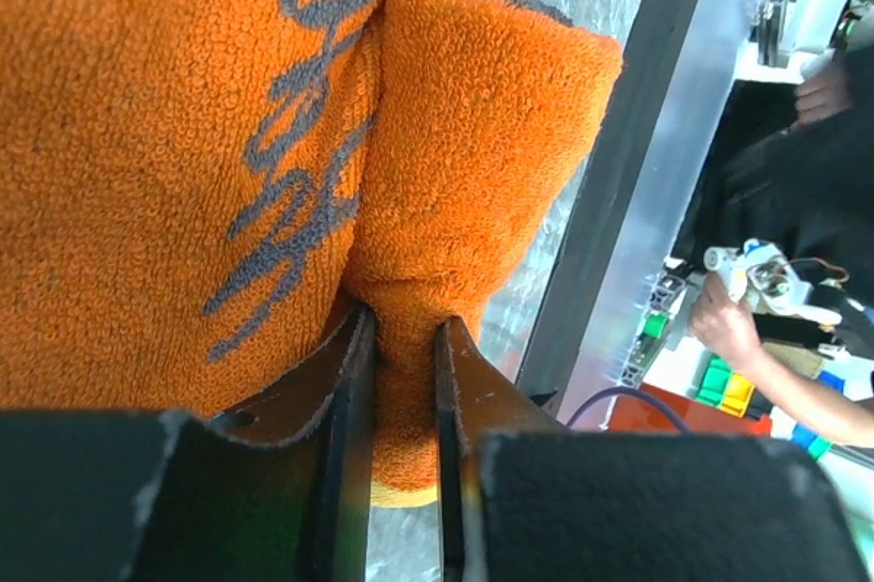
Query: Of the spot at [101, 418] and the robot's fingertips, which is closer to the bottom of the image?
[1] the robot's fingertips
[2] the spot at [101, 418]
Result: 2
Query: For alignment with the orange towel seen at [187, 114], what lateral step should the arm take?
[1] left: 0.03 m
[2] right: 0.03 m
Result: 1
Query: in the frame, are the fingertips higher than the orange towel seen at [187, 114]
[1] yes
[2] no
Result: 2
